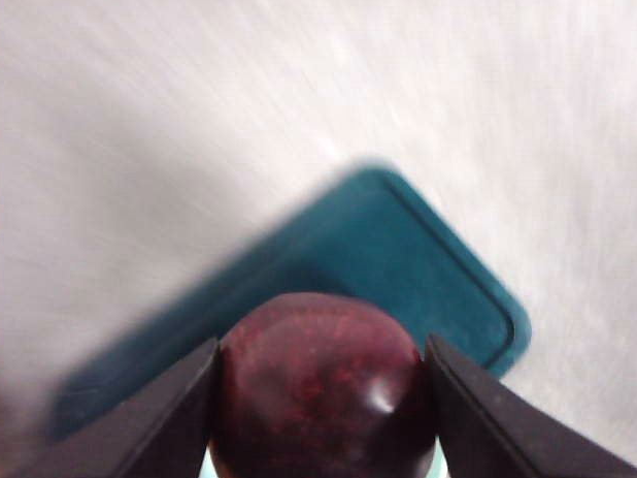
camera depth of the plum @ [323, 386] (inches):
4
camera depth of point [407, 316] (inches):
12
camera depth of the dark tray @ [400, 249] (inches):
12
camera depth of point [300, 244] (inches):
12
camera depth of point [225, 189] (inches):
12
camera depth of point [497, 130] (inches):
14
